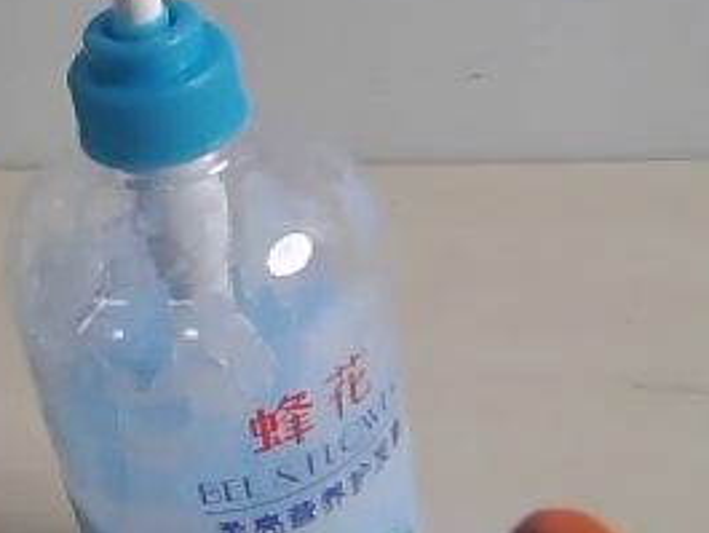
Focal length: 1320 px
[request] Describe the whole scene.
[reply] A see-through pump bottle with a blue collar and red and blue lettering stands on a light beige surface in front of a plain grey background. Some pale bluish-white residue seems to cling to the inside of the bottle. The top of a rounded orange object shows at the bottom edge, right of the bottle.
[request] From where this photo was taken, how far away is the bottle at (220, 330) in inches? Round it. Digits only.
[reply] 10
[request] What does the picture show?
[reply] A clear plastic pump bottle with a blue collar and Chinese lettering stands on a pale surface, with part of an orange object at the bottom edge.
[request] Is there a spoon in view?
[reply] No, there is no spoon in view.
